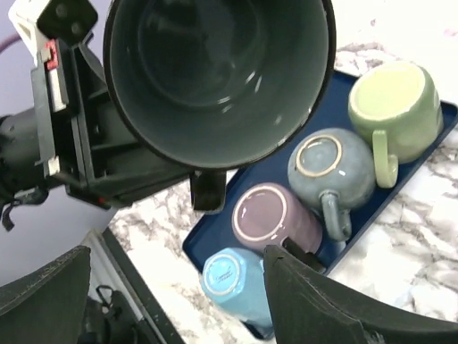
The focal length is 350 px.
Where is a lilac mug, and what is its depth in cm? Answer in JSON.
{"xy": [270, 215], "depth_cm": 40.6}
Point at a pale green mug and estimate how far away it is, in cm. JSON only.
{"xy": [395, 107], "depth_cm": 35.6}
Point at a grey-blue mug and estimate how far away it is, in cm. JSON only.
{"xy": [331, 165], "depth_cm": 37.9}
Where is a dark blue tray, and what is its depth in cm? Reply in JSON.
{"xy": [212, 235], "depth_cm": 56.0}
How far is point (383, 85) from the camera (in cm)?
37.4
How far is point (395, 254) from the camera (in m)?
0.39
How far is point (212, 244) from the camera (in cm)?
55.3
